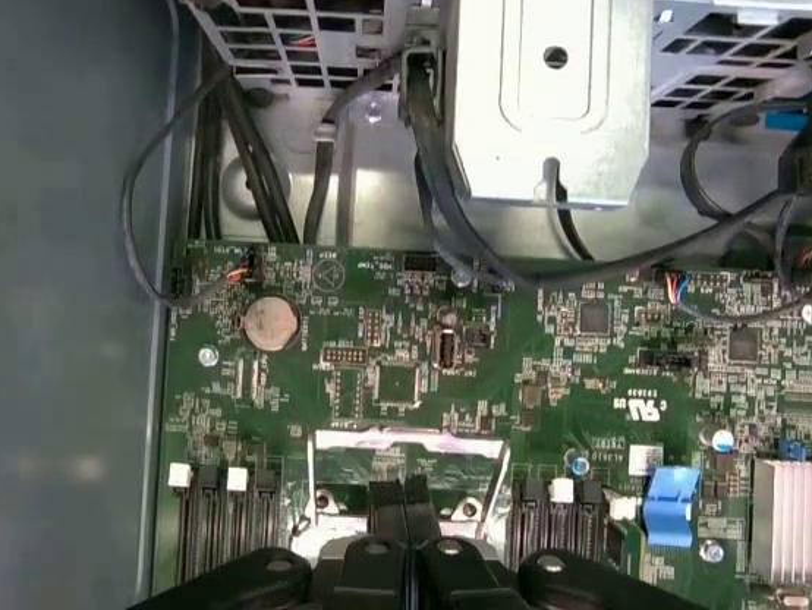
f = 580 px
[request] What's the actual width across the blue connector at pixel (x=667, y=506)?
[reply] 18 mm.
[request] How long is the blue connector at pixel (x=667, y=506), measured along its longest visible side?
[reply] 29 mm.
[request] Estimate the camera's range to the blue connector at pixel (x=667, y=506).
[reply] 215 mm.
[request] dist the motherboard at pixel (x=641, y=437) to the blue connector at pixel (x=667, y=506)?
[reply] 26 mm.
